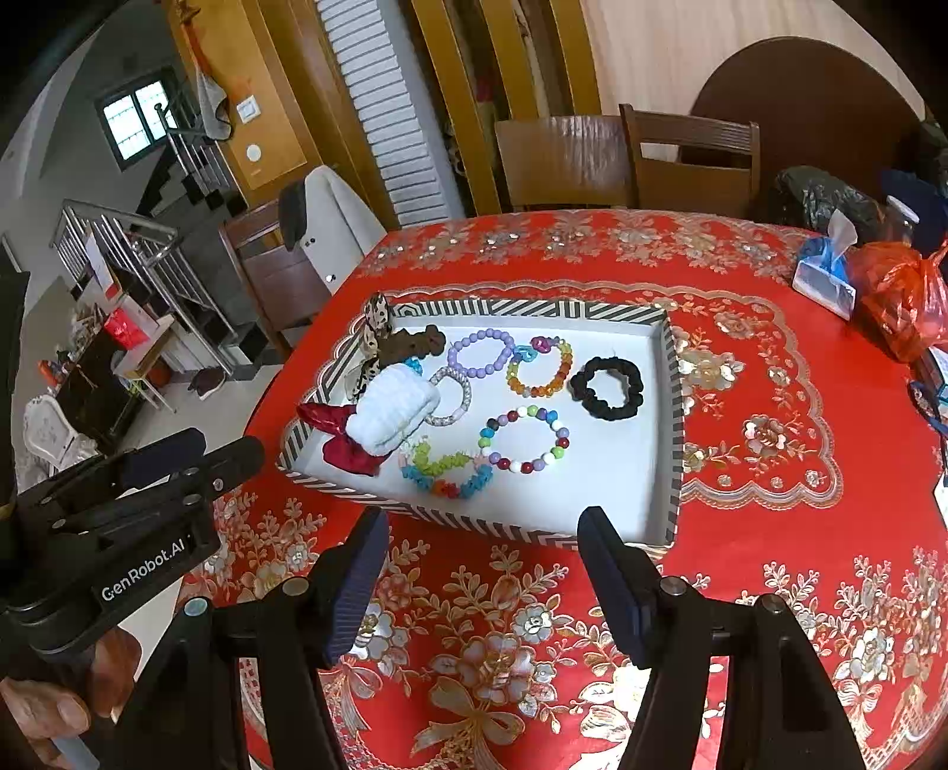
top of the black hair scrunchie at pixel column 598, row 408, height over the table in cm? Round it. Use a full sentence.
Measured up from the table, the highest point of the black hair scrunchie at pixel column 598, row 408 is at 2 cm.
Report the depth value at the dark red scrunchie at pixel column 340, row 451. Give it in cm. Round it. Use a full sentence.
From the viewpoint of this photo, the dark red scrunchie at pixel column 340, row 451 is 29 cm away.
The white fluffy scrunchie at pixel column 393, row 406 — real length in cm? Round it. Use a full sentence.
The span of the white fluffy scrunchie at pixel column 393, row 406 along its longest direction is 8 cm.
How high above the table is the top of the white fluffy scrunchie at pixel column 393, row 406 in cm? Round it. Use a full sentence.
The top of the white fluffy scrunchie at pixel column 393, row 406 is 5 cm above the table.
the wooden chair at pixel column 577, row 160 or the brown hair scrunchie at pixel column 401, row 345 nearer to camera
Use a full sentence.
Of the wooden chair at pixel column 577, row 160 and the brown hair scrunchie at pixel column 401, row 345, the one in front from the camera's view is the brown hair scrunchie.
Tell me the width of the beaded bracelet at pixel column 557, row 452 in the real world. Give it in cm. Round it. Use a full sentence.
The estimated width of the beaded bracelet at pixel column 557, row 452 is 7 cm.
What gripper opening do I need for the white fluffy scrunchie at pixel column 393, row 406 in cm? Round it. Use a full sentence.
The white fluffy scrunchie at pixel column 393, row 406 has a width of 6 cm.
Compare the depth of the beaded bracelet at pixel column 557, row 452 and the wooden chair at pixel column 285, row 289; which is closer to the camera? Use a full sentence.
Measured from the camera, the closer of the beaded bracelet at pixel column 557, row 452 and the wooden chair at pixel column 285, row 289 is the beaded bracelet.
